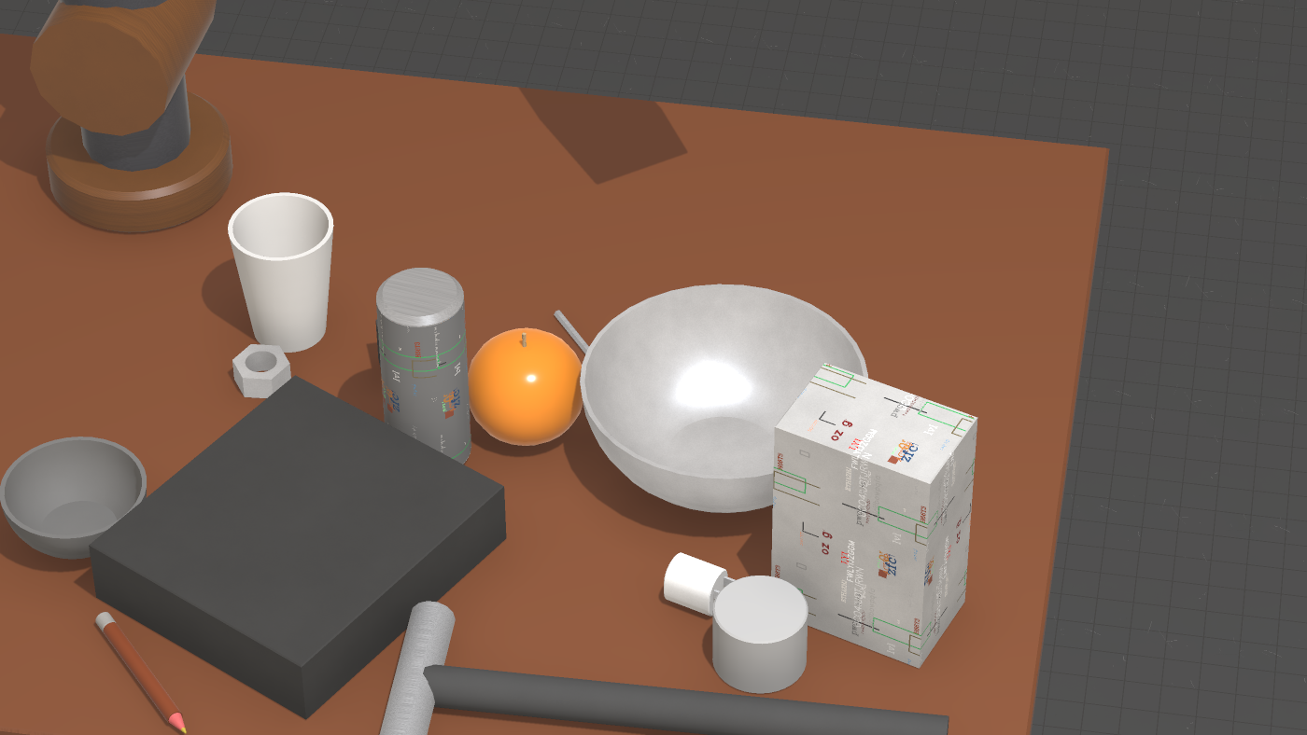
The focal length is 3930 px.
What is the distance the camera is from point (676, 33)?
155.65 inches

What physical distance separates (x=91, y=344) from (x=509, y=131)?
0.343 metres

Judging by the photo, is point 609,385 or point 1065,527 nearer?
point 609,385

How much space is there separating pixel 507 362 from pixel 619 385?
0.258 feet

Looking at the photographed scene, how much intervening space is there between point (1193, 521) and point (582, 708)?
126.6 centimetres

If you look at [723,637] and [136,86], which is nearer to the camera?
[723,637]

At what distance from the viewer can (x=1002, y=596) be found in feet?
7.771

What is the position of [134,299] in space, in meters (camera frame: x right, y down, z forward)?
(-0.339, -0.044, 2.572)

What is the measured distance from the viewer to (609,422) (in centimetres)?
244.2

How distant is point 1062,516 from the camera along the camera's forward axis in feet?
11.283

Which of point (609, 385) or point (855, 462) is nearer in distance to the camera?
point (855, 462)

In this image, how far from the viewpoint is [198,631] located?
2316 millimetres

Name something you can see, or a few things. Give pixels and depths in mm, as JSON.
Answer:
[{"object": "can", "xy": [425, 359], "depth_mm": 2375}, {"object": "box", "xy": [299, 545], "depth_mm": 2338}]

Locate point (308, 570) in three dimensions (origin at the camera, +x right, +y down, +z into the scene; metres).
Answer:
(-0.204, 0.120, 2.323)

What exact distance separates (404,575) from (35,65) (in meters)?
0.468

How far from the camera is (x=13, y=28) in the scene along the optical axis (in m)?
3.964

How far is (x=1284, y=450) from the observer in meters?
3.500

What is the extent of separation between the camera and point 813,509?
228.4 cm
